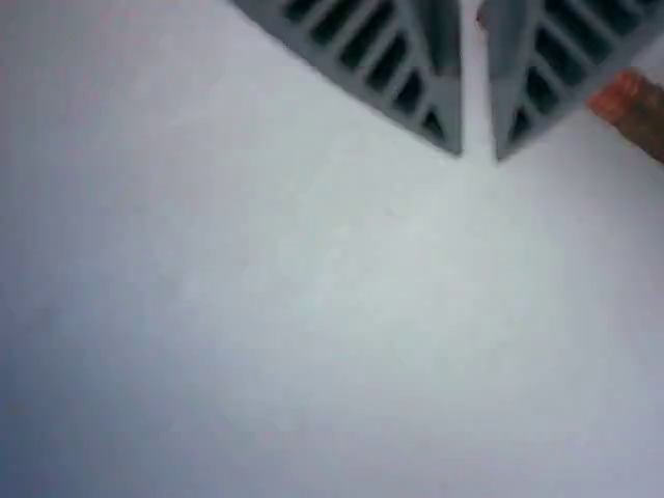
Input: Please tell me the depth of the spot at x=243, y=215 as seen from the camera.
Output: Approx. 18.3cm.
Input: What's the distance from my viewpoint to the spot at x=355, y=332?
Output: Approx. 16.6cm.
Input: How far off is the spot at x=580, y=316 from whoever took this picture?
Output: Approx. 16.6cm.
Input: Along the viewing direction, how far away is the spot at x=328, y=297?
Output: Approx. 17.1cm.
